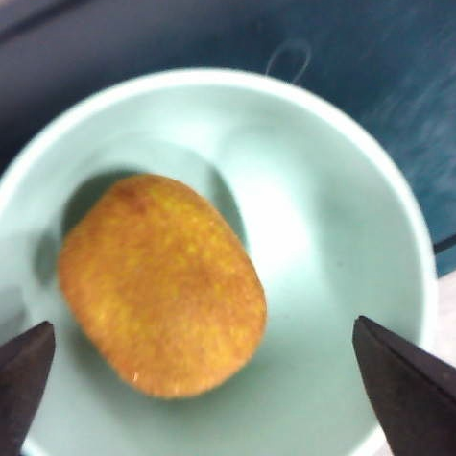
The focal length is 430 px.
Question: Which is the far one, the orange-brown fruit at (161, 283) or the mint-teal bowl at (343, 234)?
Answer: The mint-teal bowl

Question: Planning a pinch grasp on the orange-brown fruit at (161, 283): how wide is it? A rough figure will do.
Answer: 2 inches

